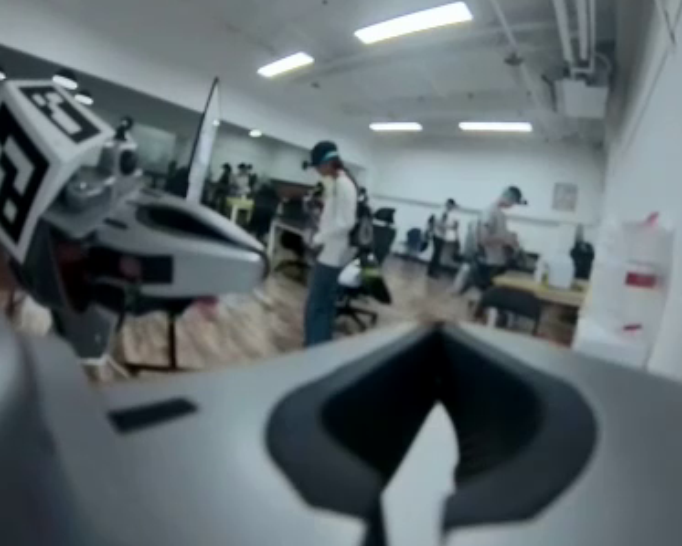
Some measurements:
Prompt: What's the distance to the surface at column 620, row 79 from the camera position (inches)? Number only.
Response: 51.7

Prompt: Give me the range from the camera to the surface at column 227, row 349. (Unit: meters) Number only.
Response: 2.260

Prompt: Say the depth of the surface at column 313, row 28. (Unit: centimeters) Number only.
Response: 310.8

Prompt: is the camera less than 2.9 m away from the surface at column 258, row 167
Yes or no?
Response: no

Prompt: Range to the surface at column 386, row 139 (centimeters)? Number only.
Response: 638.7

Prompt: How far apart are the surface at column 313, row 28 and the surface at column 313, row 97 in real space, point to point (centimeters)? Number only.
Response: 227.4

